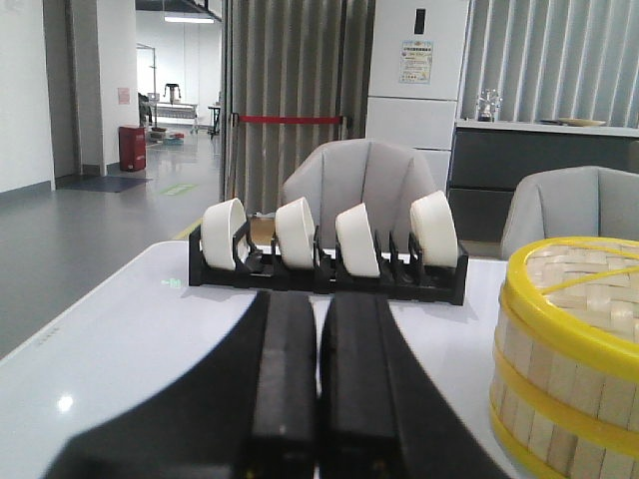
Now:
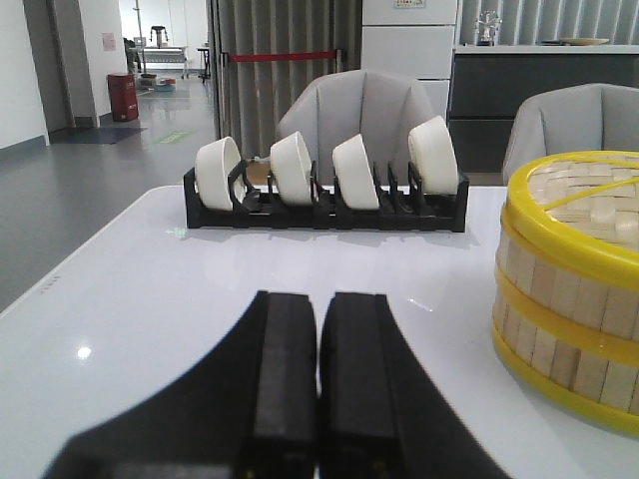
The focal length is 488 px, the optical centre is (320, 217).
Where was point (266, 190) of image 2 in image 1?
[268, 251]
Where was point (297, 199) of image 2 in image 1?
[298, 262]
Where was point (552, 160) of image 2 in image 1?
[549, 243]
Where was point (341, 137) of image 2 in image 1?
[345, 202]
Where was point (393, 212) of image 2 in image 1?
[393, 281]
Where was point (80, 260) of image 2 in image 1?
[80, 313]
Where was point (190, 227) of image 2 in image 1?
[191, 284]
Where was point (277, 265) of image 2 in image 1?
hidden
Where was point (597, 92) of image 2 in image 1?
[593, 174]
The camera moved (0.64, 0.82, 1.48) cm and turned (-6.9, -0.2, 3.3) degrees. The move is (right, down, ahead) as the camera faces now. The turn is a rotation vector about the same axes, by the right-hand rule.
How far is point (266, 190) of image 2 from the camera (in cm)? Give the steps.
Same point in image 1: (268, 251)
Lens distortion: small
Corrected for the turn = (268, 251) rotated by (6.9, 0.2, -3.3) degrees = (270, 195)
Disparity in y = 195 − 190 = 5 px, too small to triangulate
Estimated depth ≈ 88.9 cm
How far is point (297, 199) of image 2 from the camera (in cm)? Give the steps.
Same point in image 1: (298, 262)
Lens distortion: small
Corrected for the turn = (298, 262) rotated by (6.9, 0.2, -3.3) degrees = (301, 204)
Disparity in y = 204 − 199 = 5 px, too small to triangulate
Estimated depth ≈ 71.6 cm
